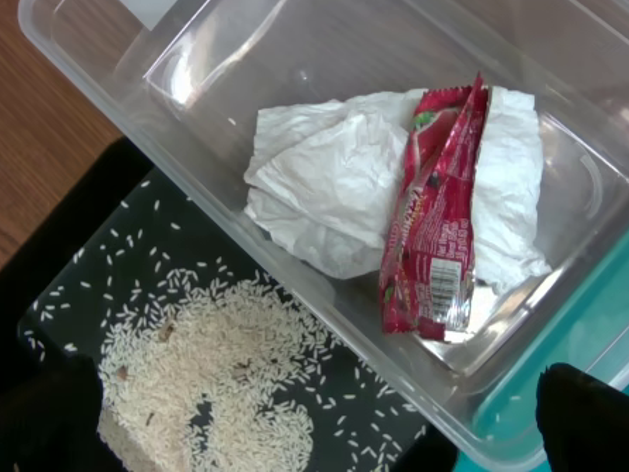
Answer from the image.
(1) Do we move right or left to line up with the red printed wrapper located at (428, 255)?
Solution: right
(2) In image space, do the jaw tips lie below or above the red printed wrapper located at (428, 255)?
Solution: below
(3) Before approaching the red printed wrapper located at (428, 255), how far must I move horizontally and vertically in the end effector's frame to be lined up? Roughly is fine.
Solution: 6 cm right, 5 cm down
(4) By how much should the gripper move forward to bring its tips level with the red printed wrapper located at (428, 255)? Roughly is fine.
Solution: 14 cm
